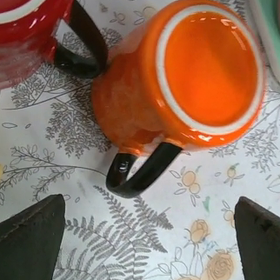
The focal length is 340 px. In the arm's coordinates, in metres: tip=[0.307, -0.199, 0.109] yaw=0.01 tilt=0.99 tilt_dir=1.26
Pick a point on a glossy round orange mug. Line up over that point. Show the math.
Glossy round orange mug: at (181, 88)
Spot straight below the gripper: (88, 194)
Offset right in the image ≈ 0.026 m
Offset up in the image ≈ 0.058 m
Image right, in the arm's axes = (cos(yaw), sin(yaw)) = (cos(0.01), sin(0.01)) = (1.000, 0.010)
Image up, in the arm's axes = (-sin(yaw), cos(yaw)) = (-0.010, 1.000)
Move = offset right * image right + offset up * image up = 0.026 * (1.000, 0.010) + 0.058 * (-0.010, 1.000) = (0.025, 0.058) m
Target = tip + move = (0.307, -0.199) + (0.025, 0.058) = (0.332, -0.141) m
Length of the move = sqrt(0.025^2 + 0.058^2) = 0.063 m
Lined up before the move (within 0.02 m)? 0.063 >= 0.02, so no
